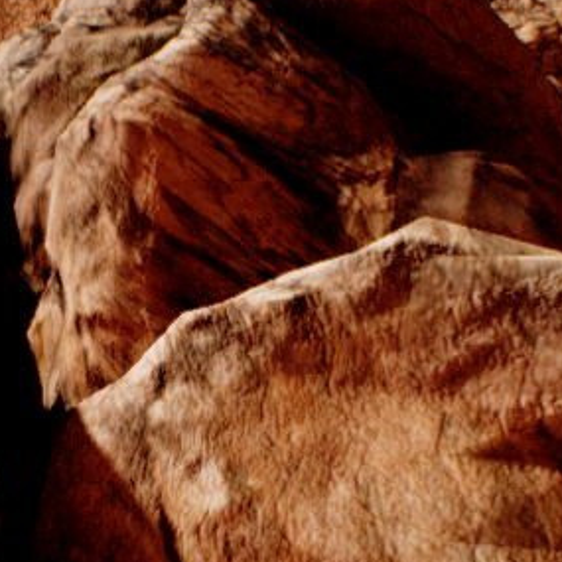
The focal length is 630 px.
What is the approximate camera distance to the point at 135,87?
8.95m

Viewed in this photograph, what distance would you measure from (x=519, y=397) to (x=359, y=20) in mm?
7822

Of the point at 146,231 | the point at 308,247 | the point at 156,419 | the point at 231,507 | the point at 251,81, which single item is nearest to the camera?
the point at 231,507

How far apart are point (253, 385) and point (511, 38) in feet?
28.6

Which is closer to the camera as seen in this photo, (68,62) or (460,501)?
(460,501)

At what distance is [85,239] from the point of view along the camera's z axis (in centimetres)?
798

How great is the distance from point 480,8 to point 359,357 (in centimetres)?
838

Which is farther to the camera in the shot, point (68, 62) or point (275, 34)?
point (68, 62)

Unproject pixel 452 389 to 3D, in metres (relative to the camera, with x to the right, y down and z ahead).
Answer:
(1.26, 0.85, 4.95)

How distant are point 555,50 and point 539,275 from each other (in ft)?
115

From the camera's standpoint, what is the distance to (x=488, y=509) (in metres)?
4.53

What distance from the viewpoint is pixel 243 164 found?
362 inches

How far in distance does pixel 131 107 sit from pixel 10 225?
4806mm

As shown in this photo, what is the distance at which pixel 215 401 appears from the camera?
5033 millimetres

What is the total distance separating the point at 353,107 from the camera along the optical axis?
10.6 m

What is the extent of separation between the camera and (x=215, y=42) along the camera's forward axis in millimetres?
10296

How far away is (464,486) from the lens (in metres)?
4.64

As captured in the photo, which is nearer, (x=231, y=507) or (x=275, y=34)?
(x=231, y=507)

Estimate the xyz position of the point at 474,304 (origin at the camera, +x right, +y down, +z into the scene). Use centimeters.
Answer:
(136, 22, 493)

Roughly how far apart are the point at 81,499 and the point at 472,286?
3415 mm

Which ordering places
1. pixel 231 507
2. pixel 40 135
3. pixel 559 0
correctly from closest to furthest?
pixel 231 507 → pixel 40 135 → pixel 559 0

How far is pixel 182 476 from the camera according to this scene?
4750mm

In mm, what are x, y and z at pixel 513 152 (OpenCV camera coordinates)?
(3416, -1784, 10995)
